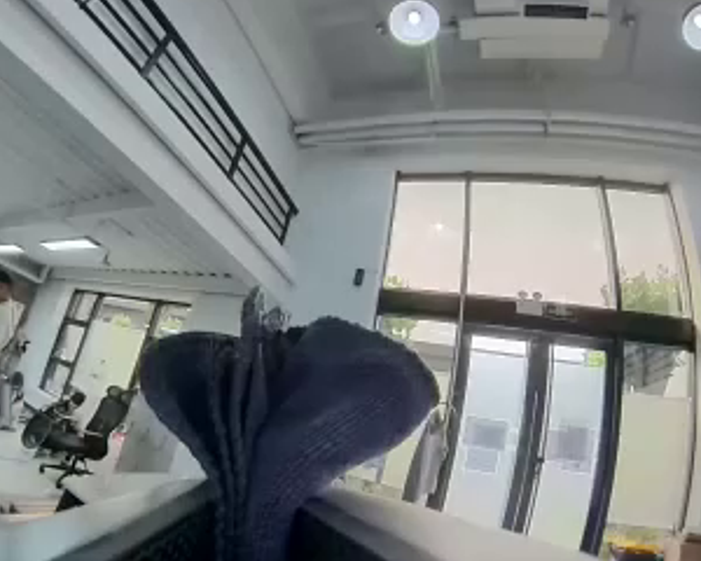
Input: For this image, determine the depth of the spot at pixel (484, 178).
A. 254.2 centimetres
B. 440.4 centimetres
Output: B. 440.4 centimetres
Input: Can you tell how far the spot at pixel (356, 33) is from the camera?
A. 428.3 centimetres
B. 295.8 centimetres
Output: A. 428.3 centimetres
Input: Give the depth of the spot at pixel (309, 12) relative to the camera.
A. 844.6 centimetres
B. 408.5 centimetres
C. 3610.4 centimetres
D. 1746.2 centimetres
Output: B. 408.5 centimetres
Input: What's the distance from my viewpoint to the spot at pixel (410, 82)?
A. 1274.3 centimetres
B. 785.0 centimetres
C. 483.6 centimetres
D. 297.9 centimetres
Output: C. 483.6 centimetres
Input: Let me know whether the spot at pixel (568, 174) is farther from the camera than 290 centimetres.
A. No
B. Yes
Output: B. Yes
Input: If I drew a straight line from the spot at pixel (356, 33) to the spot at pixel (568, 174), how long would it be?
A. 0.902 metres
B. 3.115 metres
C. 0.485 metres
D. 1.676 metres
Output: B. 3.115 metres
